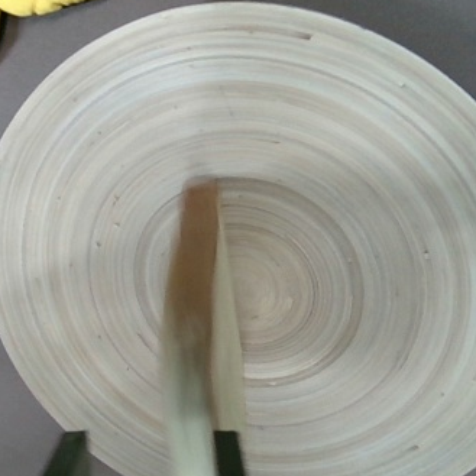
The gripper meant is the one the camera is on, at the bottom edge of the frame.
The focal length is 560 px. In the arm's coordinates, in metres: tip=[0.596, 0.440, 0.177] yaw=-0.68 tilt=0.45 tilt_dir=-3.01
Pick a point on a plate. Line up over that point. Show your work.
Plate: pixel (372, 268)
Spot straight below the gripper: (176, 406)
Offset right in the picture ≈ 0.061 m
Offset up in the picture ≈ -0.005 m (measured in the arm's xy plane; from this camera angle, the point appears above the landing spot)
Picture right, in the arm's axes = (cos(yaw), sin(yaw)) = (cos(-0.68), sin(-0.68)) = (0.778, -0.629)
Picture up, in the arm's axes = (-sin(yaw), cos(yaw)) = (0.629, 0.778)
Move = offset right × picture right + offset up × picture up = 0.061 × (0.778, -0.629) + (-0.005) × (0.629, 0.778) = (0.044, -0.042) m
Target = tip + move = (0.596, 0.440) + (0.044, -0.042) = (0.640, 0.398) m
Distance to move = √(0.044² + (-0.042)²) = 0.061 m
Lined up before moving (within 0.02 m)? 0.061 ≥ 0.02, so no
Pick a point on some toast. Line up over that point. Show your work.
Toast: pixel (196, 342)
Spot straight below the gripper: (176, 406)
Offset right in the picture ≈ 0.004 m
Offset up in the picture ≈ 0.020 m
Picture right, in the arm's axes = (cos(yaw), sin(yaw)) = (cos(-0.68), sin(-0.68)) = (0.778, -0.629)
Picture up, in the arm's axes = (-sin(yaw), cos(yaw)) = (0.629, 0.778)
Move = offset right × picture right + offset up × picture up = 0.004 × (0.778, -0.629) + 0.020 × (0.629, 0.778) = (0.016, 0.013) m
Target = tip + move = (0.596, 0.440) + (0.016, 0.013) = (0.612, 0.453) m
Distance to move = √(0.016² + 0.013²) = 0.021 m
Lined up before moving (within 0.02 m)? 0.021 ≥ 0.02, so no
